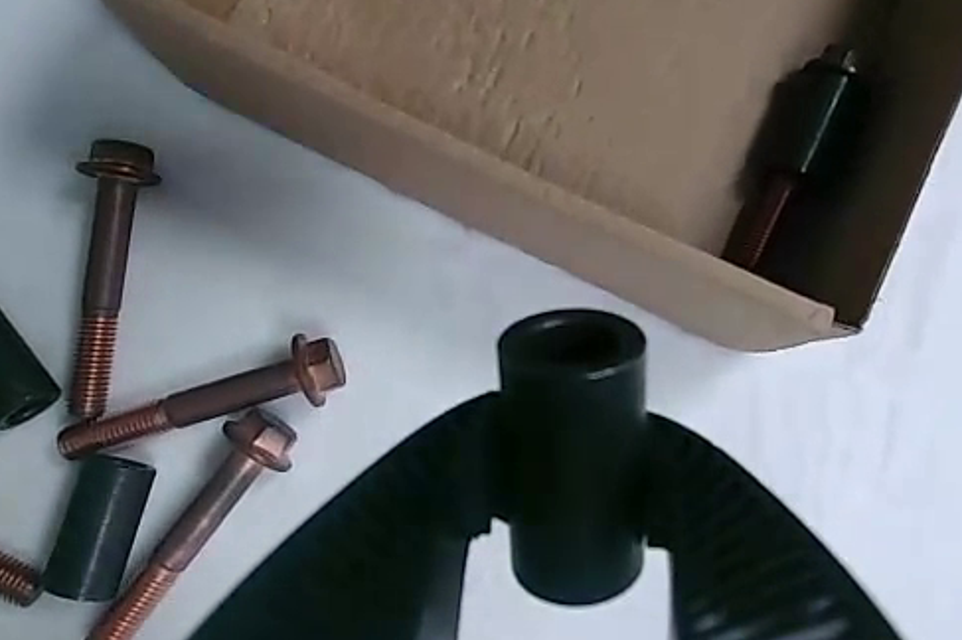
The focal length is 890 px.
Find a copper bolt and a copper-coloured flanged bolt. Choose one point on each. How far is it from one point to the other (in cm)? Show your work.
Copper bolt: at (263, 441), depth ≈ 23.2 cm
Copper-coloured flanged bolt: at (119, 164), depth ≈ 23.7 cm
Gap in the image plane ≈ 8.3 cm
Depth gap = 23.7 - 23.2 = 0.5 cm
Distance = √(gap in the image plane² + depth gap²) = √(8.3² + 0.5²) = 8.3 cm
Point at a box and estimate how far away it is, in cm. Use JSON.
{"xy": [544, 42], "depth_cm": 27.7}
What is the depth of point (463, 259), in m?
0.26
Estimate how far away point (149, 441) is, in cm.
24.1
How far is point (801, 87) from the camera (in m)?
0.28
